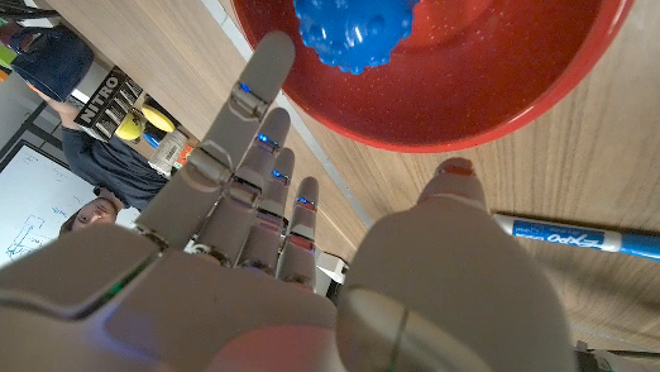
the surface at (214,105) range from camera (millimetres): 361
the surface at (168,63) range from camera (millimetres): 322
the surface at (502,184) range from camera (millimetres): 269
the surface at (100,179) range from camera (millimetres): 1259
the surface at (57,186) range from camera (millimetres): 1352
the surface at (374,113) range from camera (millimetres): 201
